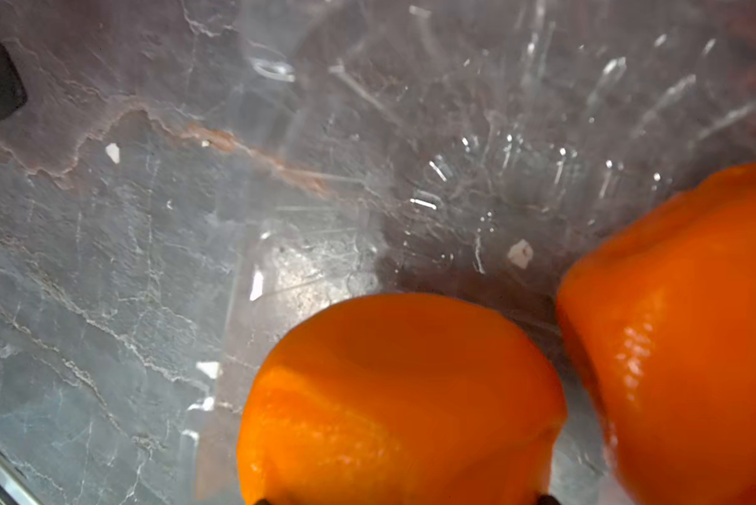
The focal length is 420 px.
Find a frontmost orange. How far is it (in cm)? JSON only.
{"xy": [362, 486], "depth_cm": 7.7}
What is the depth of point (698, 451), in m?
0.074
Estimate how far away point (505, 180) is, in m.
0.121
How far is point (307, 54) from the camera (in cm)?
12.9
